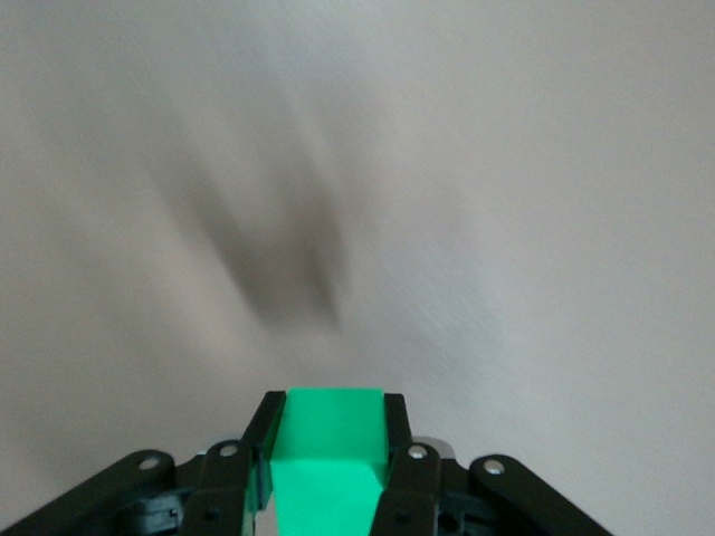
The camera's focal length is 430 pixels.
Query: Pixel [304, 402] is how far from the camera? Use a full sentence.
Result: Seen from the camera, pixel [304, 402] lies at a depth of 0.141m.
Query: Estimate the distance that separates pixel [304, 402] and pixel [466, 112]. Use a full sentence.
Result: The vector from pixel [304, 402] to pixel [466, 112] has a length of 0.126m.
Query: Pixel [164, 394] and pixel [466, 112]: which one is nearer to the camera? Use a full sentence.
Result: Comparing pixel [164, 394] with pixel [466, 112], the nearer to the camera is pixel [466, 112].
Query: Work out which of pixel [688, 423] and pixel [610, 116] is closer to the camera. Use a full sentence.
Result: Of pixel [688, 423] and pixel [610, 116], the camera is closer to pixel [610, 116].
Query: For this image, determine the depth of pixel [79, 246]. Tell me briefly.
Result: By my estimate, pixel [79, 246] is 0.183m from the camera.
